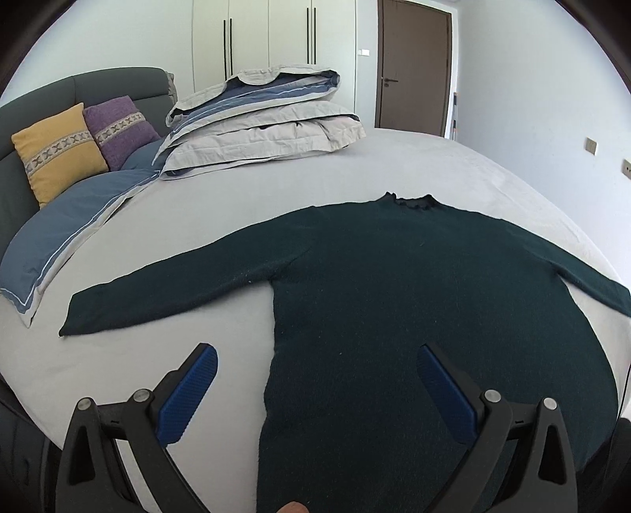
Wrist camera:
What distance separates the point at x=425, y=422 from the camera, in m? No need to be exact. 0.16 m
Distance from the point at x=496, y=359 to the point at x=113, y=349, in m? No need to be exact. 0.44 m
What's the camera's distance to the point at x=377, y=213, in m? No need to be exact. 0.42 m
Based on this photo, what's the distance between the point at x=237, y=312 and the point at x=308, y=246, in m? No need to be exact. 0.13 m
